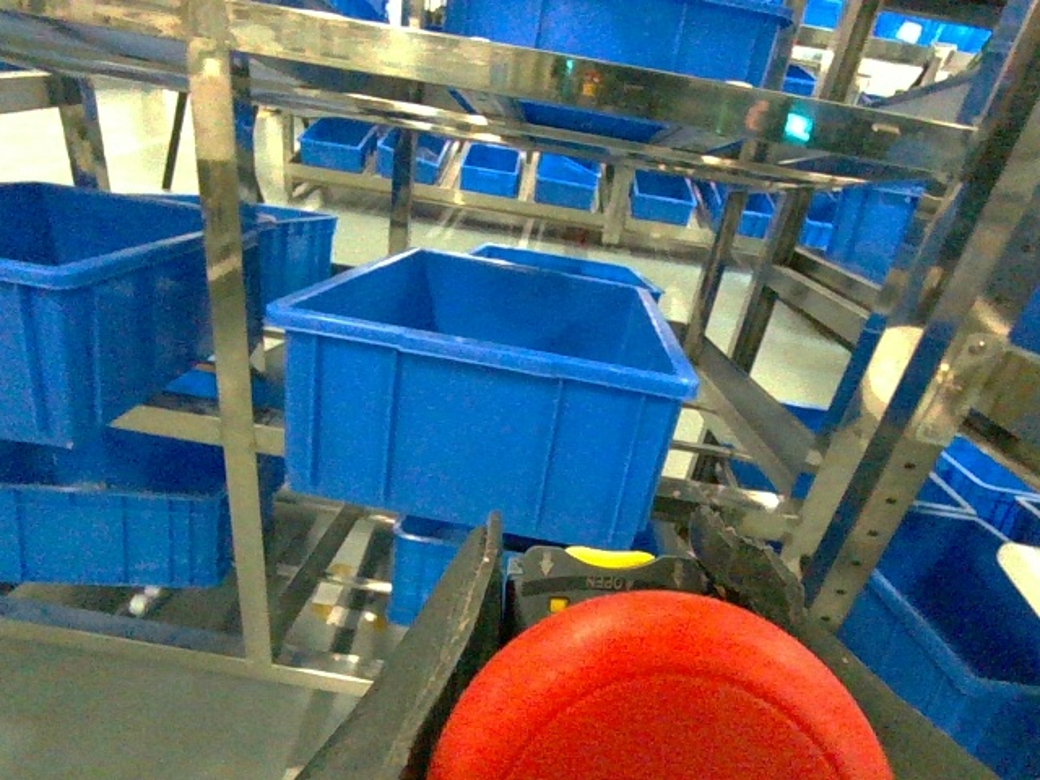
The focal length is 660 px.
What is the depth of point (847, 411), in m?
0.692
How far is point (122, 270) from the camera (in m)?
0.608
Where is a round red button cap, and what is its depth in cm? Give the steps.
Position in the image: (652, 683)
Edges: (470, 685), (842, 685)
Size in the image = 842 - 470 = 372 px
True size ≈ 3.6 cm
Depth = focal length · true size / size in the image = 660 · 3.6 / 372 = 6.4 cm
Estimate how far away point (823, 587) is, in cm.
84.9
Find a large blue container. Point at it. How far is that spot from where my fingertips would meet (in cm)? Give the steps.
Where the fingertips would meet: at (590, 553), depth ≈ 10.0 cm
Large blue container: at (457, 382), depth ≈ 53.6 cm
Ahead = object depth - fingertip depth = 53.6 - 10.0 = 43.6 cm
Right of the fingertips ≈ -7.1 cm
Down from the fingertips ≈ -4.1 cm
Straight-line distance = √(ahead² + right² + down²) = √(43.6² + (-7.1)² + (-4.1)²) = 44.4 cm
